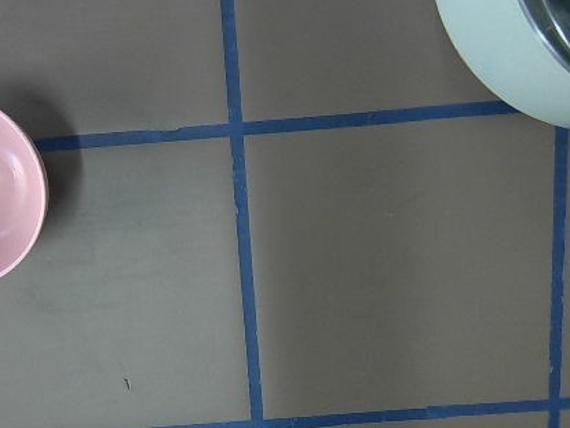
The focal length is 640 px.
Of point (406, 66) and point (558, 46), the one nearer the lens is point (558, 46).
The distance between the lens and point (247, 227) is 49 centimetres.
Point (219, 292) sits 49 centimetres from the camera.
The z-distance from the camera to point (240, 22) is 46 centimetres.
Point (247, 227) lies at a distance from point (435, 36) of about 19 centimetres.
